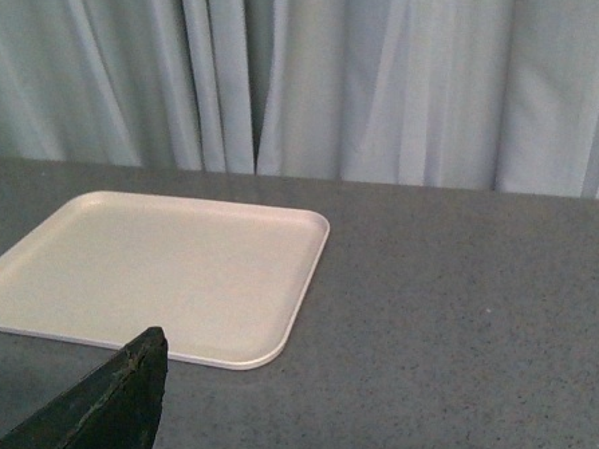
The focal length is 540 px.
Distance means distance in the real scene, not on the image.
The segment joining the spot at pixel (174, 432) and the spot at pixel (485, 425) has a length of 216 millimeters.
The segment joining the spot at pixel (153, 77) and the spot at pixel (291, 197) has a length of 228 millimeters.
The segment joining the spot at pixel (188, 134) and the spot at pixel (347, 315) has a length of 352 millimeters.
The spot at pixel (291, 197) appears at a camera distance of 653 millimeters.
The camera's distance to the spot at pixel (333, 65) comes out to 604 millimeters.
